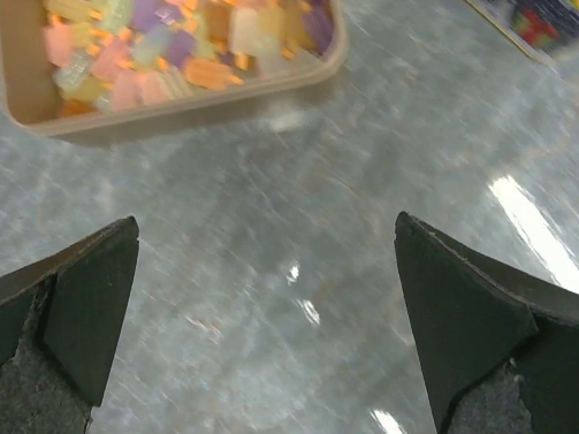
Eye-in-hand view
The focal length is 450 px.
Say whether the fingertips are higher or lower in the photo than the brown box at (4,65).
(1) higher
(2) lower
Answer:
2
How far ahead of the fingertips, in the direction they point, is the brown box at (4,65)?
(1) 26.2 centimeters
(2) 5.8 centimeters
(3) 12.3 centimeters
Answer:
3
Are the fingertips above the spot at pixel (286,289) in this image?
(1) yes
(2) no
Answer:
1
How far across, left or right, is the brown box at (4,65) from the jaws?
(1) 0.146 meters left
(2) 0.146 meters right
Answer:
1
